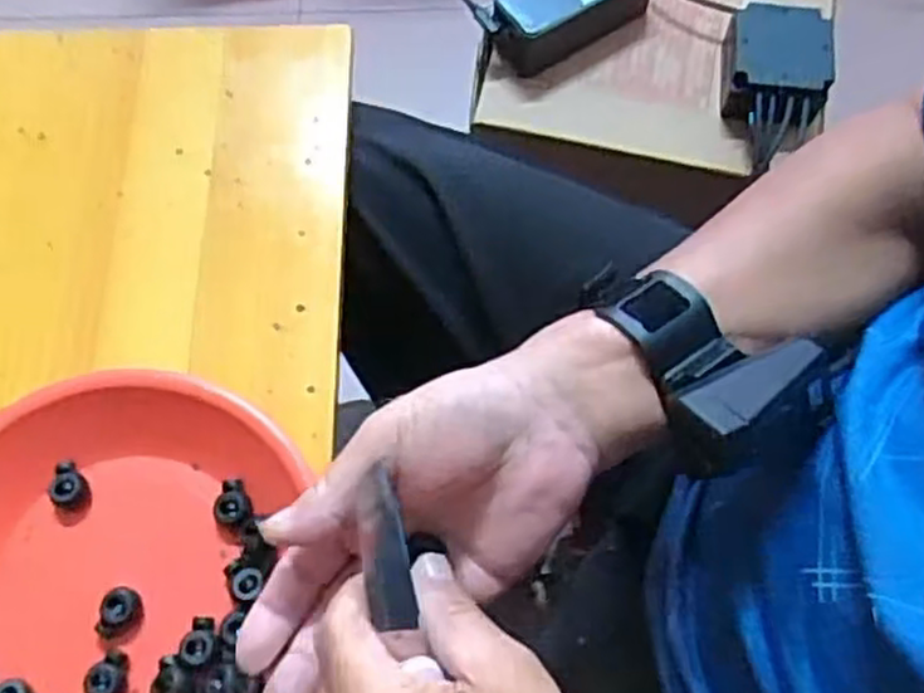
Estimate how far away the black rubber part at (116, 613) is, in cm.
41.3
